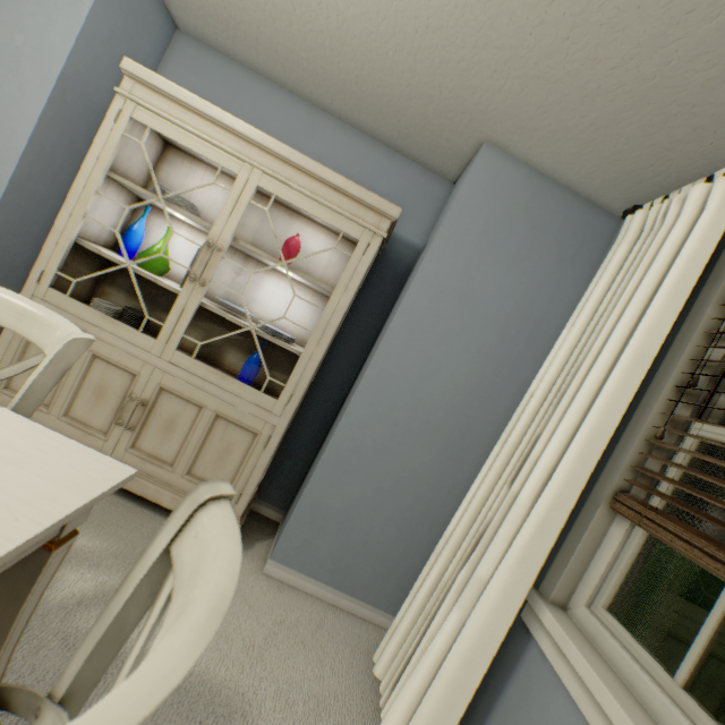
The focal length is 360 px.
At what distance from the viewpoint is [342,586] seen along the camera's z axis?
1938 millimetres

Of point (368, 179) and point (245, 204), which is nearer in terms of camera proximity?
point (245, 204)

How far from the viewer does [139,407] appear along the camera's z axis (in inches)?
72.8

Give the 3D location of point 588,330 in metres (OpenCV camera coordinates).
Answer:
(0.87, -0.12, 1.40)

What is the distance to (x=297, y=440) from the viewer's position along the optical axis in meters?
2.40

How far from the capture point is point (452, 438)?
192 centimetres

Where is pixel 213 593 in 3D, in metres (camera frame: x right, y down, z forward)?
(-0.17, 0.26, 0.41)

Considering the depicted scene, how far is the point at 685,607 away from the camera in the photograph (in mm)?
6617

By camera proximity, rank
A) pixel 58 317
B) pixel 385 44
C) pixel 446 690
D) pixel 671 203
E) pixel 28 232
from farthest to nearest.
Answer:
pixel 28 232 > pixel 385 44 > pixel 671 203 > pixel 446 690 > pixel 58 317

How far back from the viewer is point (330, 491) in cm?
190

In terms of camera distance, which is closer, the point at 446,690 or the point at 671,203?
the point at 446,690

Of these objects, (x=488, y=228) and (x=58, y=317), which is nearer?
(x=58, y=317)

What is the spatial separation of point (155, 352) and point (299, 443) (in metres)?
1.03

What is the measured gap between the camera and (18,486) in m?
0.66

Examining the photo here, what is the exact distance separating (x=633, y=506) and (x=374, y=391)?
1.13m

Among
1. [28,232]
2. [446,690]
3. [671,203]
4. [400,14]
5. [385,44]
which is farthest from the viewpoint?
[28,232]

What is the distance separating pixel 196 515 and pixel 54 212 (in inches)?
92.4

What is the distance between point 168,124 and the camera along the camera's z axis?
1.78 metres

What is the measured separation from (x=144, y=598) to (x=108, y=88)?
2564 mm

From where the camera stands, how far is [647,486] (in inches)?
44.4

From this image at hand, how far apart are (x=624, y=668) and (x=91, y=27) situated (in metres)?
3.25

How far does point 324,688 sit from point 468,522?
0.88m

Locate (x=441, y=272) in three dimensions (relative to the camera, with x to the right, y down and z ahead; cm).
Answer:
(40, -46, 186)
